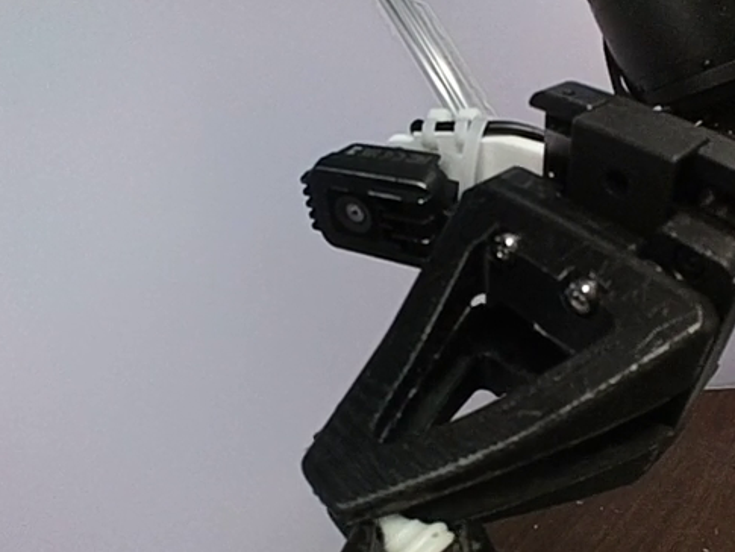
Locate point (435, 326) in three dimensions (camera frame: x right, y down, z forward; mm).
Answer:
(14, 10, 102)

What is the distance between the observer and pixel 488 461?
81mm

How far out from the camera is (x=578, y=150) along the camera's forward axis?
0.342 feet

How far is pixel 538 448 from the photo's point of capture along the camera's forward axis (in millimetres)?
82

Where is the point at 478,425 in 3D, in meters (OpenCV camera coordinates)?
(0.019, 0.026, 0.084)

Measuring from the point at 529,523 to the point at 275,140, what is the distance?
0.565 metres

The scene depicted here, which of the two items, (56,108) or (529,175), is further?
(56,108)

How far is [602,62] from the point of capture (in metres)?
0.545

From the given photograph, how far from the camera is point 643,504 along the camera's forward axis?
45.0 centimetres

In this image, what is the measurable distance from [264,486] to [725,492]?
495mm

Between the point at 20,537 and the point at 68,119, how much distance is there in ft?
1.534

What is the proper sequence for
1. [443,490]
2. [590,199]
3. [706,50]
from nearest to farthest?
1. [443,490]
2. [590,199]
3. [706,50]

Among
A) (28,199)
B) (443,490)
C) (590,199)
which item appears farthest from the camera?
(28,199)

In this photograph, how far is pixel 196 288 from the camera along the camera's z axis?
55.4 centimetres

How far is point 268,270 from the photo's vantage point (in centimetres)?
59.5

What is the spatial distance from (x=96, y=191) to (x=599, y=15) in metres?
0.537

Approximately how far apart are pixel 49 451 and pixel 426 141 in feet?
1.678

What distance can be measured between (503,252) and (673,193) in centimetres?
3.9

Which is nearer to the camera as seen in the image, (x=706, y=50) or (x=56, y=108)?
(x=706, y=50)

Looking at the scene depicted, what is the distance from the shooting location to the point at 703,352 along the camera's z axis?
0.080 metres

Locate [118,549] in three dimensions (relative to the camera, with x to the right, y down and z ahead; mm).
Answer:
(-275, 292, 457)

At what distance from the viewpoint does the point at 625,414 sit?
8.3 cm

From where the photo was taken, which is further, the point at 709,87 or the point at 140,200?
the point at 140,200
